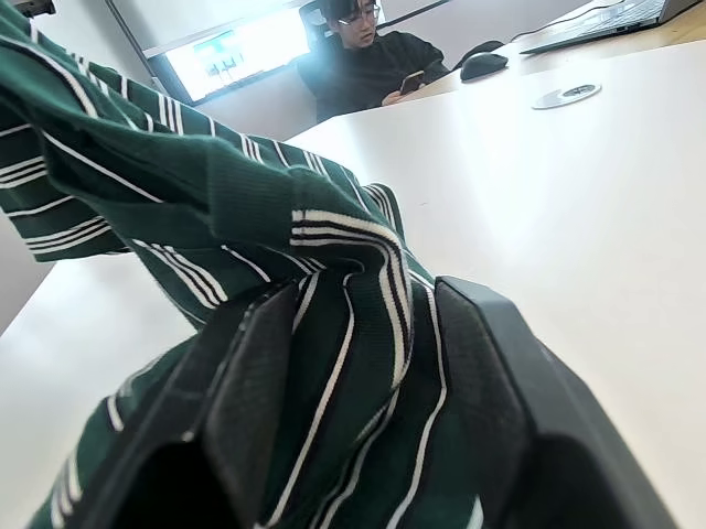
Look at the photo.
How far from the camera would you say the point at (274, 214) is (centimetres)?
It's roughly 7.7 cm from the lens.

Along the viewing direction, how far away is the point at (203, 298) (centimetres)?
10.0 cm.

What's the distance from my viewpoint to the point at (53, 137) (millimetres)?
The point at (53, 137) sits about 79 mm away.

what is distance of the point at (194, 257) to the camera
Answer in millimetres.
91 mm.

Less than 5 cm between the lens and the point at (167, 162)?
No

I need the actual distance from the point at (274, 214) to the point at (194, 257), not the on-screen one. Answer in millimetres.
roughly 30 mm

